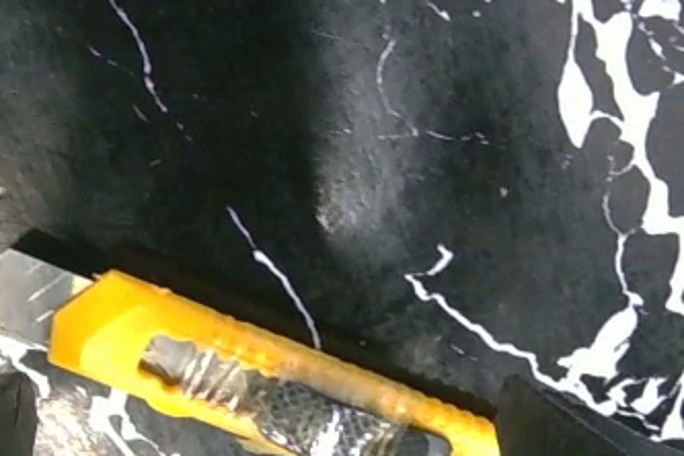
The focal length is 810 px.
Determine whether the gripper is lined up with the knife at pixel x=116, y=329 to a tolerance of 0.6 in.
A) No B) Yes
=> A
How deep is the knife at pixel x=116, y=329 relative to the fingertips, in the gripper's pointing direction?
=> 1.4 cm.
